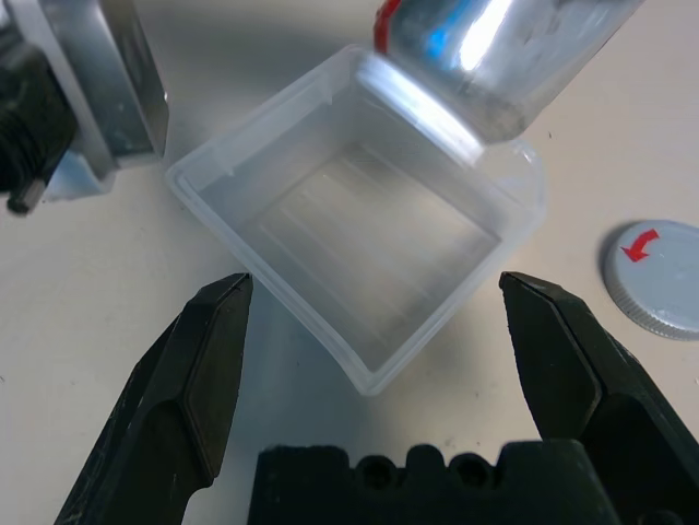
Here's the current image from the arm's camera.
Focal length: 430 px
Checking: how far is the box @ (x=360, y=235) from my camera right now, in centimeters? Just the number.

19.9

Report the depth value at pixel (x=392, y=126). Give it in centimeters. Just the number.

22.4

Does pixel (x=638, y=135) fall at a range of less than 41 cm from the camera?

yes

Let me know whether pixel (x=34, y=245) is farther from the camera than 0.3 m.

no

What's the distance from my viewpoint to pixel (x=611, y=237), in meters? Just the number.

0.187

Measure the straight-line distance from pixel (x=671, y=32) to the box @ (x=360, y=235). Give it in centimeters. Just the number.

22.9

